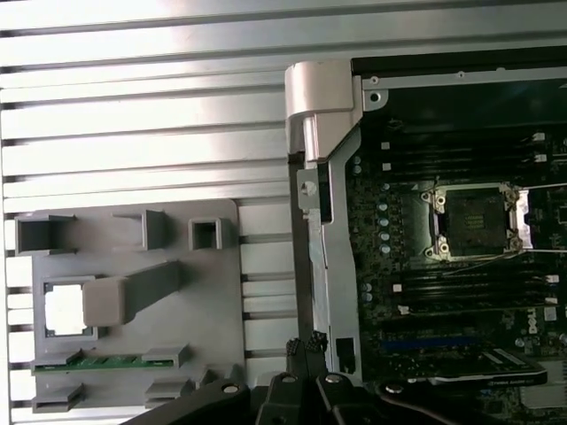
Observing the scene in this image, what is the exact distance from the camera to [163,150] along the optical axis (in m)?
0.371

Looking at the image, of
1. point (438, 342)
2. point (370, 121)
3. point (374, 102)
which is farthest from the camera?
point (438, 342)

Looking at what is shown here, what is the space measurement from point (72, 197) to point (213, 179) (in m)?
0.154

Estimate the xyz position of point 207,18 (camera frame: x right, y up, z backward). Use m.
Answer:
(-0.080, 0.214, -0.374)

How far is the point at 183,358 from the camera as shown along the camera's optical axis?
35.1 centimetres

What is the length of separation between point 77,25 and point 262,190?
0.272 meters

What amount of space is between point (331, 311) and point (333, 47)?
0.955ft

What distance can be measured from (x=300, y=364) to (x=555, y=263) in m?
0.330

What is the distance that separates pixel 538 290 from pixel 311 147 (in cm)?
28.4

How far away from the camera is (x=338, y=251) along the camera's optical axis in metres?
0.203

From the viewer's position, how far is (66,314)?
34.7 cm

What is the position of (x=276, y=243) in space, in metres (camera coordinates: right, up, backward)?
(-0.006, -0.028, -0.367)

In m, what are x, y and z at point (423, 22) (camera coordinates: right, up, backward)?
(0.148, 0.206, -0.367)

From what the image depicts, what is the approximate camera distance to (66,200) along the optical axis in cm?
37.3

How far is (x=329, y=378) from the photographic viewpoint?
118 mm

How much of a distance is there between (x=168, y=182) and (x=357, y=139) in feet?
0.749

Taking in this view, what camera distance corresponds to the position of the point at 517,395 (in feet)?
1.117

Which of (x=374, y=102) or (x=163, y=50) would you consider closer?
(x=374, y=102)

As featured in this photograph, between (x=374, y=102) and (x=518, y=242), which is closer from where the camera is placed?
(x=374, y=102)

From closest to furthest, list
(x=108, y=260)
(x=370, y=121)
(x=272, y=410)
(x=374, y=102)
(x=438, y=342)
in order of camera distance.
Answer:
(x=272, y=410) < (x=374, y=102) < (x=370, y=121) < (x=438, y=342) < (x=108, y=260)

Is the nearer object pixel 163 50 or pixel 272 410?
pixel 272 410

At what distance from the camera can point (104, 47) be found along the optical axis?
37.6 cm

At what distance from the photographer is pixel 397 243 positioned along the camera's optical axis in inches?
13.59
